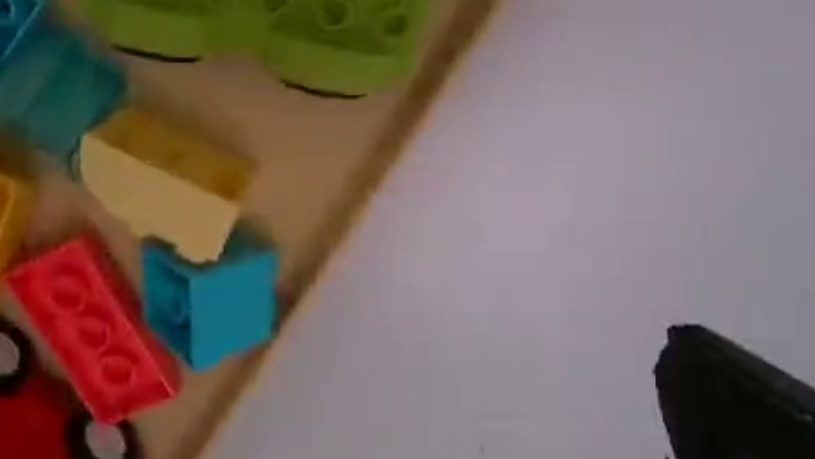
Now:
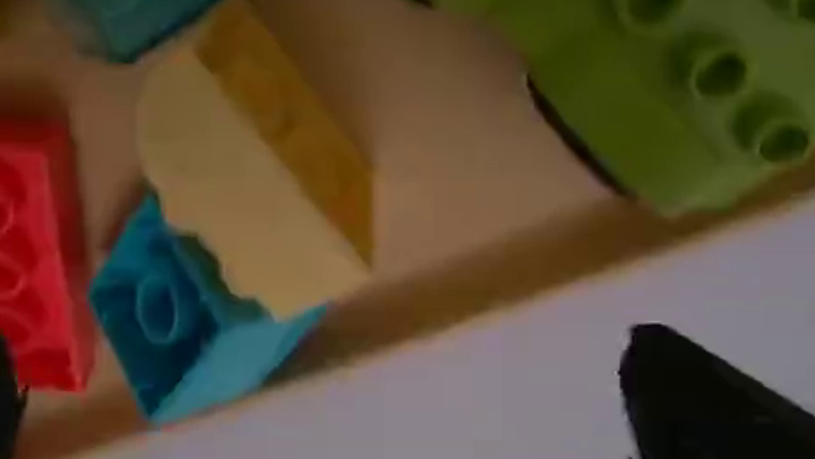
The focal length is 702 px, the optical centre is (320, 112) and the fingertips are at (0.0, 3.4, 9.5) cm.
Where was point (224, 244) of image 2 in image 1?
[170, 233]
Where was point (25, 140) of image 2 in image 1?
[71, 243]
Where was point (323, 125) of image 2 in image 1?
[207, 153]
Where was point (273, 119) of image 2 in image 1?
[161, 155]
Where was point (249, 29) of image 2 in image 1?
[141, 123]
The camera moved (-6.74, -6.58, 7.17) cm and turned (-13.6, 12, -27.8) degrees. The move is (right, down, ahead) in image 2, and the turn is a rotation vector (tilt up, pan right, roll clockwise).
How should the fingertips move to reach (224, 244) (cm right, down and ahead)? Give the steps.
In image 1: (170, 233)
Lens distortion: small
With the camera's turn undone = (170, 233) rotated by (13.6, -12, 27.8) degrees = (10, -54)
Disparity in y = -54 - 244 = -298 px
Pixels from centre = -54 - 112 = -166 px
Depth = (focal length × move down - pixels from centre × move ahead) / disparity = (702 × (-6.58) - (-166) × 7.17) / (-298) = (-4619.16 - (-1190.22)) / (-298) = -3428.94 / (-298) = 11.5 cm
Right of the camera = (x - centre x) × depth / focal length = (224 - 320) × 11.5 / 702 = -1.6 cm
Down from the camera = (y - centre y) × depth / focal length = (244 - 112) × 11.5 / 702 = 2.2 cm
Offset = (right, down, depth) - fingertips = (-1.6, 2.2, 11.5) - (0.0, 3.4, 9.5) = (-1.6, -1.2, 2.0) cm
Between the fingers? no
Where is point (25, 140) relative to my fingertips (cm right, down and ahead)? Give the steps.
In image 1: (71, 243)
Lens distortion: small
With the camera's turn undone = (71, 243) rotated by (13.6, -12, 27.8) degrees = (-103, -98)
Disparity in y = -98 - 140 = -238 px
Pixels from centre = -98 - 112 = -210 px
Depth = (focal length × move down - pixels from centre × move ahead) / disparity = (702 × (-6.58) - (-210) × 7.17) / (-238) = (-4619.16 - (-1505.7)) / (-238) = -3113.46 / (-238) = 13.1 cm
Right of the camera = (x - centre x) × depth / focal length = (25 - 320) × 13.1 / 702 = -5.5 cm
Down from the camera = (y - centre y) × depth / focal length = (140 - 112) × 13.1 / 702 = 0.5 cm
Offset = (right, down, depth) - fingertips = (-5.5, 0.5, 13.1) - (0.0, 3.4, 9.5) = (-5.5, -2.9, 3.6) cm
Between the fingers? no
